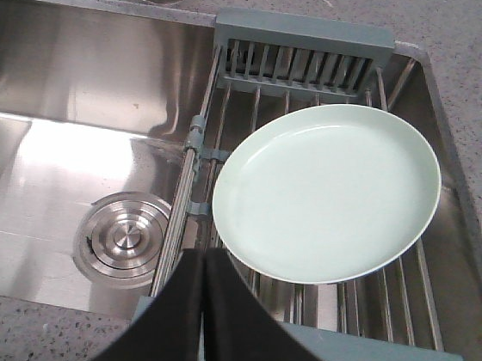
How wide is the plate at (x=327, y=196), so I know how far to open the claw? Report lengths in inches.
7.1 in
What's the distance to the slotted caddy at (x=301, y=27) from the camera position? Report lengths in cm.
46.9 cm
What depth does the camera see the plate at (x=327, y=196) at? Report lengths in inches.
14.7 in
